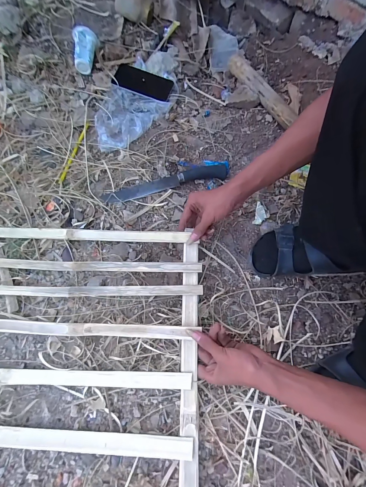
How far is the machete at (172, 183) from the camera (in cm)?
54.4
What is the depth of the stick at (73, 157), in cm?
58.0
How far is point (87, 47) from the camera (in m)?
0.61
